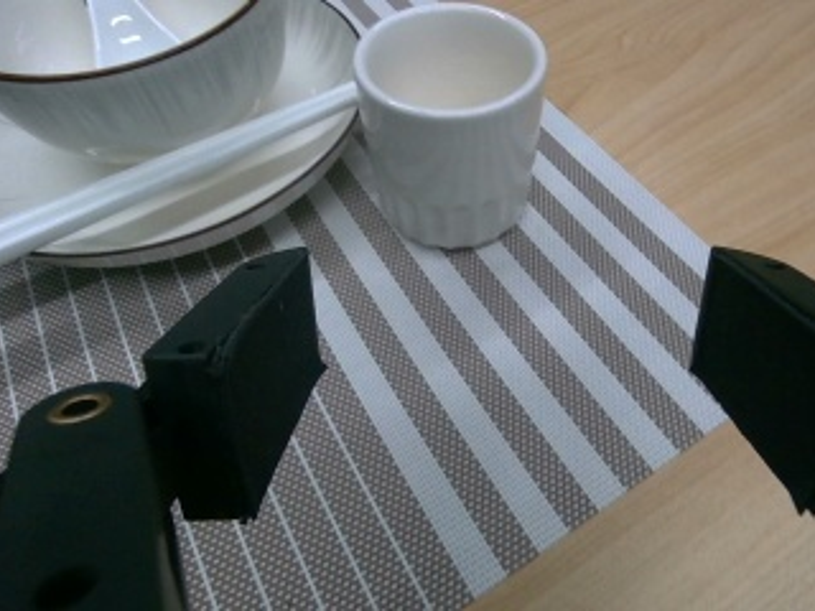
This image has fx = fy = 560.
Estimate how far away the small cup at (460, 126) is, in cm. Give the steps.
Real span ~ 6.0 cm
Opposite edges: (362, 126), (538, 126)
Apparent span = 538 - 362 = 176 px
Depth = focal length * real span / apparent span = 560 * 6.0 / 176 = 19.1 cm
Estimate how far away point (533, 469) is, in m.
0.178
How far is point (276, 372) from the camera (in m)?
0.087
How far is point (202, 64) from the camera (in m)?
0.181
